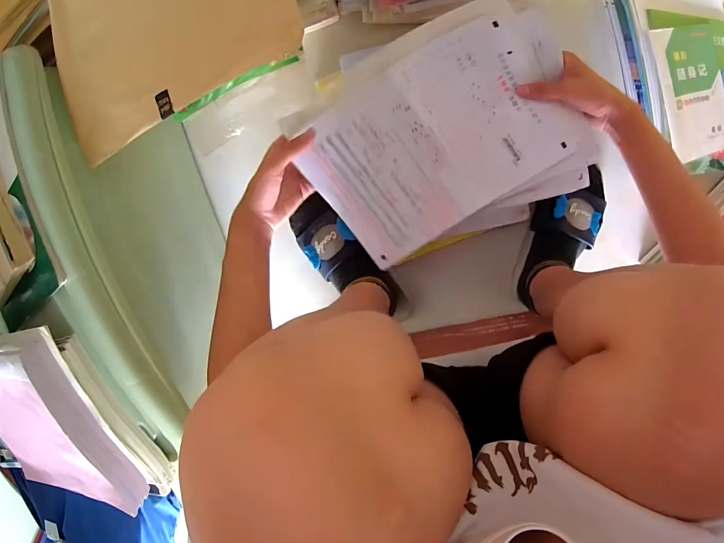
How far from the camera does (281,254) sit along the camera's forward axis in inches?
30.24

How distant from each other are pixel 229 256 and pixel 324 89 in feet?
0.883

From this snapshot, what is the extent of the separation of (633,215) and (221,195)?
71.8cm

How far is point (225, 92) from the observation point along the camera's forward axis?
336 millimetres

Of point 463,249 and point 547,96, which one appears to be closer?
point 547,96

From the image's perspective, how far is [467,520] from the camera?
0.735 ft

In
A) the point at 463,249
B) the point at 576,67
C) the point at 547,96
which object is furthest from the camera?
the point at 463,249

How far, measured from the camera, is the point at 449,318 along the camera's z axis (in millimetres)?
623

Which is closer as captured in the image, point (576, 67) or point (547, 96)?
point (576, 67)

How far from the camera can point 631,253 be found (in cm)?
58.6

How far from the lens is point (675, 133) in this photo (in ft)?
1.325

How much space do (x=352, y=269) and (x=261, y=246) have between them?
16.3 cm

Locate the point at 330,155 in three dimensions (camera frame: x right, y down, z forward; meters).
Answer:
(-0.041, -0.138, 0.455)

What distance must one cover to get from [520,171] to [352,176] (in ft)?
0.677

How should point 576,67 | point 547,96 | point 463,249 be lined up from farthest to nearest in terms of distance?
point 463,249
point 547,96
point 576,67

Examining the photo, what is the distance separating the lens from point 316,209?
1.798ft

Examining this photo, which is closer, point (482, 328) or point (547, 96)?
point (547, 96)

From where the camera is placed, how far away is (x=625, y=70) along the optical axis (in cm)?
42.9

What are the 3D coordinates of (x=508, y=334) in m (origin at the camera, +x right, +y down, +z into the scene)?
(0.236, 0.103, 0.596)

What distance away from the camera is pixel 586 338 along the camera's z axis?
0.714 ft

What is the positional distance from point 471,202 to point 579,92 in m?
0.194

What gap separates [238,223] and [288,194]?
0.073 metres

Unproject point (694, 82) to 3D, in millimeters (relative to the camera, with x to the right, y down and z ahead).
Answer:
(477, -298, 370)
